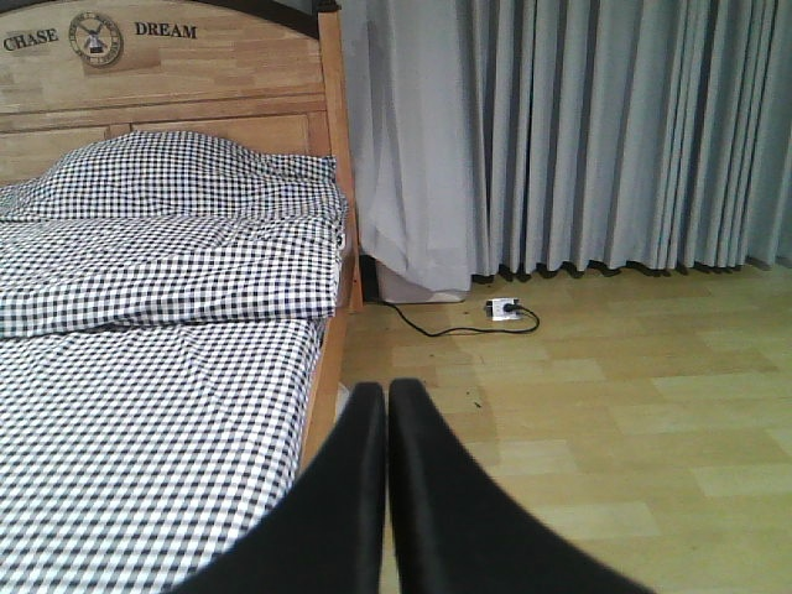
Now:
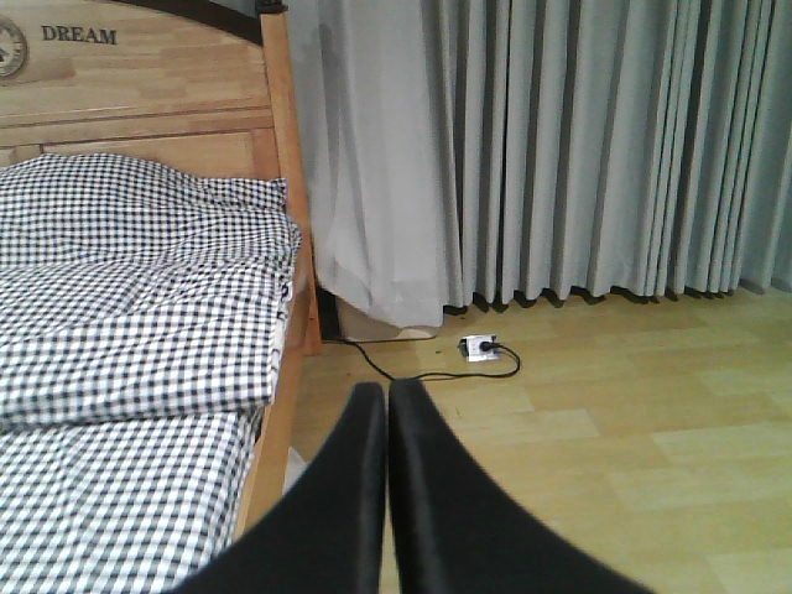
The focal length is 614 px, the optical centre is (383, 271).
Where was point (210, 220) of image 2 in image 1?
[274, 188]
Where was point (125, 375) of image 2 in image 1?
[224, 288]
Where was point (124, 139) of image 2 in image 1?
[200, 119]
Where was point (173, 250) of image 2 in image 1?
[244, 211]
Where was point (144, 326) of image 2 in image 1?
[235, 255]
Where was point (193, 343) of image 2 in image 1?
[273, 268]
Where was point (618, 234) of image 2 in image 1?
[632, 212]
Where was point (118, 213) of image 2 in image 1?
[198, 180]
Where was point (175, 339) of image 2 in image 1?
[259, 265]
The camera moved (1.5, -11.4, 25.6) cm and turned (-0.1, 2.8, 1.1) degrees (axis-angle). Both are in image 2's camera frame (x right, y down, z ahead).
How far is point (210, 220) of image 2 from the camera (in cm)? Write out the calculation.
Match in image 1: (274, 188)
Lens distortion: small
Corrected for the turn = (274, 188) rotated by (0.1, -2.8, -1.1) degrees = (241, 188)
Parallax in y = 188 − 220 = -32 px
Pixels from centre = 188 − 271 = -83 px
Depth = (focal length × move down − pixels from centre × move ahead) ÷ parallax = (614 × (-11.4) − (-83) × 25.6) ÷ (-32) = (-6999.6 − (-2124.8)) ÷ (-32) = -4874.8 ÷ (-32) = 152.3 cm
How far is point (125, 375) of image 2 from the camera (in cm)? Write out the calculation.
Match in image 1: (224, 288)
Lens distortion: small
Corrected for the turn = (224, 288) rotated by (0.1, -2.8, -1.1) degrees = (192, 291)
Parallax in y = 291 − 375 = -84 px
Pixels from centre = 291 − 271 = 20 px
Depth = (focal length × move down − pixels from centre × move ahead) ÷ parallax = (614 × (-11.4) − 20 × 25.6) ÷ (-84) = (-6999.6 − 512) ÷ (-84) = -7511.6 ÷ (-84) = 89.4 cm
